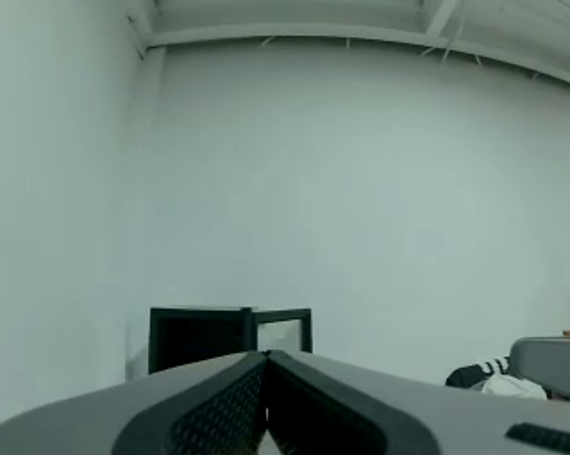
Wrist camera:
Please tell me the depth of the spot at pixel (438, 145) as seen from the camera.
151.1 cm
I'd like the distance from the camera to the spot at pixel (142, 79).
143.4 cm
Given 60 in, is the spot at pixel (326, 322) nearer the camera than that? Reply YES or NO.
YES
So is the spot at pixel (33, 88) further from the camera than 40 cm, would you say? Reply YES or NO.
YES
